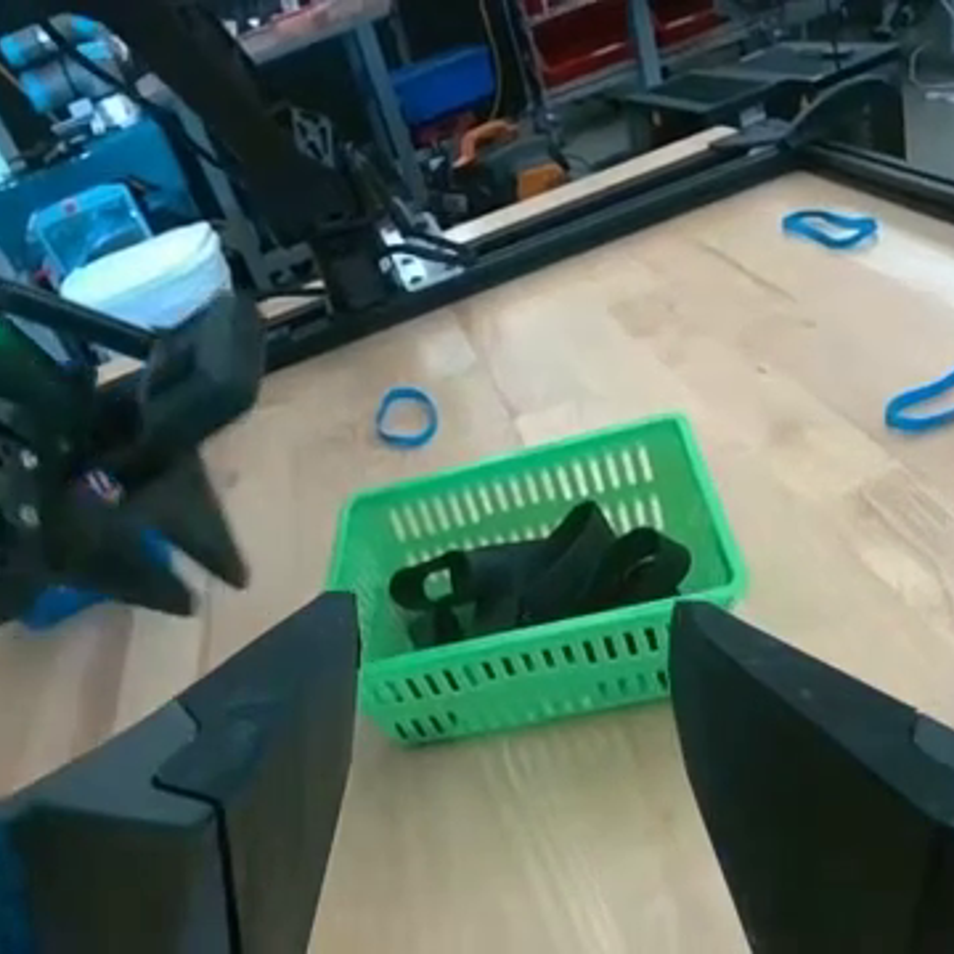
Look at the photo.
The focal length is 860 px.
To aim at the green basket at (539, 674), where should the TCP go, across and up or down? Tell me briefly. I'd say 0.9 inches right and 4.3 inches down.
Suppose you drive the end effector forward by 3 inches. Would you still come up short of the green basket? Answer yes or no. Yes.
